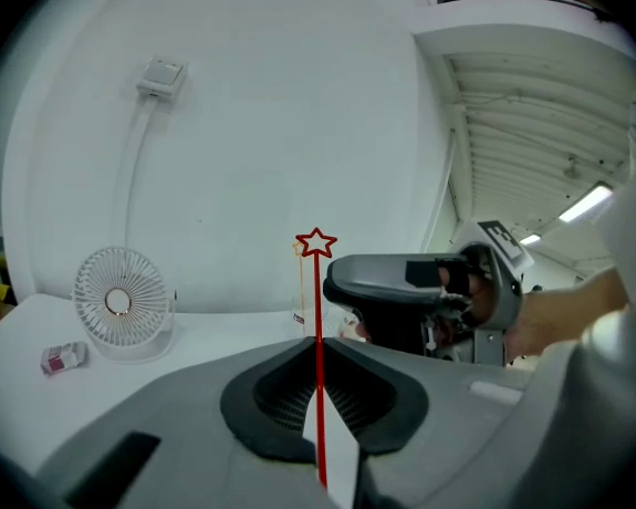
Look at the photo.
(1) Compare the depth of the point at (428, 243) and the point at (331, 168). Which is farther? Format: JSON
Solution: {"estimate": "point at (428, 243)"}
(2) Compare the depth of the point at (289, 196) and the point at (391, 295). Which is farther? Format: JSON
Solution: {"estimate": "point at (289, 196)"}
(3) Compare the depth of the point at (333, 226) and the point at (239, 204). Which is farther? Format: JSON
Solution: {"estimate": "point at (333, 226)"}
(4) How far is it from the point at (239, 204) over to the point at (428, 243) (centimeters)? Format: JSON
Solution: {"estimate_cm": 171.2}
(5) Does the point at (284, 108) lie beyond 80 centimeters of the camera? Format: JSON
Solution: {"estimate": false}
